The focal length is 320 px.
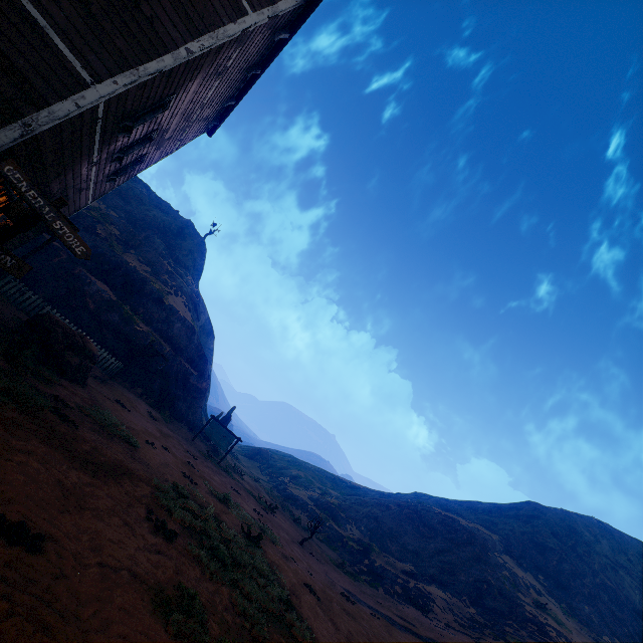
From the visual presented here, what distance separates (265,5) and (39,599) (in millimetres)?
11029

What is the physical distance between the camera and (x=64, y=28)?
5324 mm

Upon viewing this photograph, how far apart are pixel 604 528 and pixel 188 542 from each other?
59228 millimetres

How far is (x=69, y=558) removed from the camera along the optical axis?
4023 millimetres

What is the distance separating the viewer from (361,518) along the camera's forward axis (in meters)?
35.6

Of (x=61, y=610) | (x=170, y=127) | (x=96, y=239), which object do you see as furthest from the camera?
(x=96, y=239)

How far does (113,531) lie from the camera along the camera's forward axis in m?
5.32

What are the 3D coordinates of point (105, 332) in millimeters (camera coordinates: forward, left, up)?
(20250, 13574, -664)

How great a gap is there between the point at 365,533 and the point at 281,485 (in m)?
11.9

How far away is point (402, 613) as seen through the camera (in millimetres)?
18547

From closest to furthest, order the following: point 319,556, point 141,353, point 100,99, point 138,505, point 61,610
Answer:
1. point 61,610
2. point 100,99
3. point 138,505
4. point 141,353
5. point 319,556

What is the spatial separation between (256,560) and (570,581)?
40985mm

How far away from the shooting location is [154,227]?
4275 centimetres

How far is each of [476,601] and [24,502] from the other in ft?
103

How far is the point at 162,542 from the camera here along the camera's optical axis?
20.6 ft

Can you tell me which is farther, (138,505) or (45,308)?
(45,308)

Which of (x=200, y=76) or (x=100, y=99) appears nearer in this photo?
(x=100, y=99)

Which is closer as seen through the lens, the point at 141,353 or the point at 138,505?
the point at 138,505

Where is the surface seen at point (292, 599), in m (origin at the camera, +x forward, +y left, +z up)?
(9.17, 0.82, -7.93)

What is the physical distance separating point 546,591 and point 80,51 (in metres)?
46.2

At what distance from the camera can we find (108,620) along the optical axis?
3.68 meters

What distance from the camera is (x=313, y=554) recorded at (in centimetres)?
1930

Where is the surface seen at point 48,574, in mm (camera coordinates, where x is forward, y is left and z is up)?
(3590, 3046, -2821)
